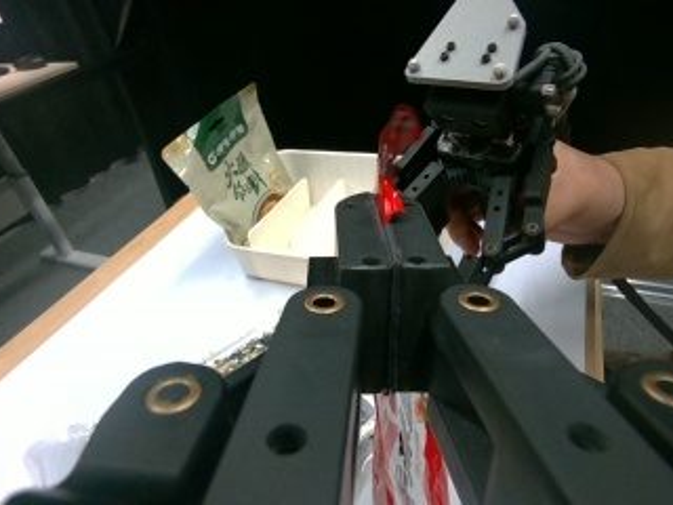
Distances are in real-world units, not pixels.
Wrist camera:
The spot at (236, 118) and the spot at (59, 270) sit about 67.5 in from each other.
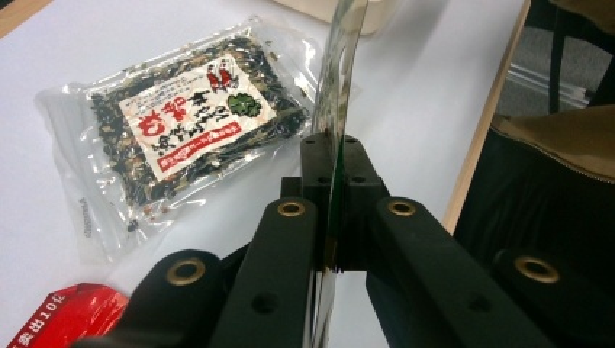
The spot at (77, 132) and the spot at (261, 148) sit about 6.7 in from each other.
